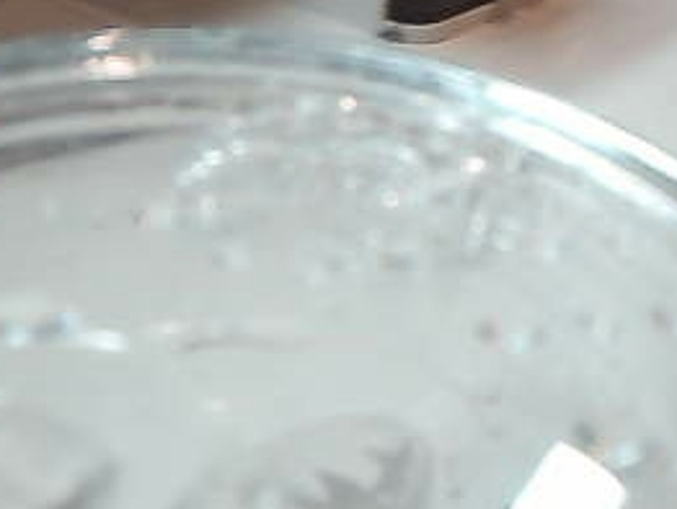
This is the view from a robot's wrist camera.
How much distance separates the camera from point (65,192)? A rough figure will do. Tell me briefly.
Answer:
33 centimeters or so.
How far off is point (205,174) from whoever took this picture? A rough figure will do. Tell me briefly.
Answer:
It's roughly 34 centimeters from the lens.
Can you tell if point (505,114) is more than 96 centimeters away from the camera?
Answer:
no
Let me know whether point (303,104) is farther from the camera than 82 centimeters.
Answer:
no
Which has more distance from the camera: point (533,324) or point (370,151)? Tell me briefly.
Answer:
The more distant is point (370,151).
